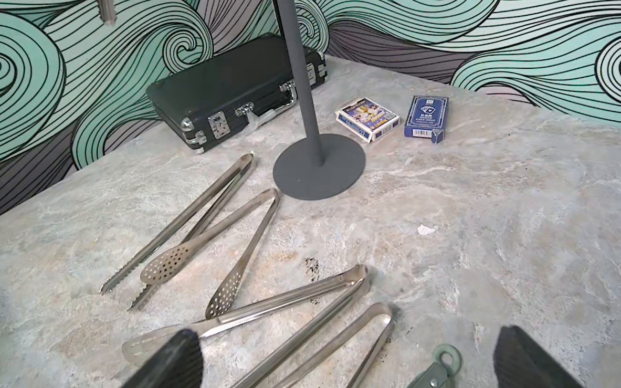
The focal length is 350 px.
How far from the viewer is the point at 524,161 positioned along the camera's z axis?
48.2 cm

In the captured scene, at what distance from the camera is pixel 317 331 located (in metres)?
0.376

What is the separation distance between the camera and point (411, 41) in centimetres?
66.6

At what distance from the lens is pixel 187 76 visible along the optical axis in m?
0.707

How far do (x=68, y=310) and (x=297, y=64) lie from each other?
0.388m

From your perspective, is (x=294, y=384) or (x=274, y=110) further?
(x=274, y=110)

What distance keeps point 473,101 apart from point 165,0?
0.628 metres

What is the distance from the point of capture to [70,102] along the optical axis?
2.165 feet

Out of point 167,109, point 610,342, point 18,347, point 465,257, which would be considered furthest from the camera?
point 167,109

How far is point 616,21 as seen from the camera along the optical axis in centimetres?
42.6

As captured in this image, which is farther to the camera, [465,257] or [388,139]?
[388,139]

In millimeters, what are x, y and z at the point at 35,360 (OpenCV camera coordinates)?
(-289, 161, 429)

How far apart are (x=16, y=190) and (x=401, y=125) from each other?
0.675 metres

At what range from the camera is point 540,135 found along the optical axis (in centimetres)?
50.5

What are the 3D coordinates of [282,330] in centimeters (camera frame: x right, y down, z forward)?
(-2.7, 12.8, 38.9)

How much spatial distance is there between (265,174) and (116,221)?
0.226m

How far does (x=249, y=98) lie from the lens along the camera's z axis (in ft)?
2.094

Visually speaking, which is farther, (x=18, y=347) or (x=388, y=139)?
(x=388, y=139)

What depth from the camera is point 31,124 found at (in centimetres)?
63.6

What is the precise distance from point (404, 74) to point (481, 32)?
0.190m

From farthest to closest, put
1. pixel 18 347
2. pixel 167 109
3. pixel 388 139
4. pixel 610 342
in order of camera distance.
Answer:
pixel 167 109, pixel 388 139, pixel 18 347, pixel 610 342

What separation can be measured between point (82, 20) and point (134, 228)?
367 millimetres

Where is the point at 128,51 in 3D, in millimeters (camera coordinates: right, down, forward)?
(-350, -261, 689)
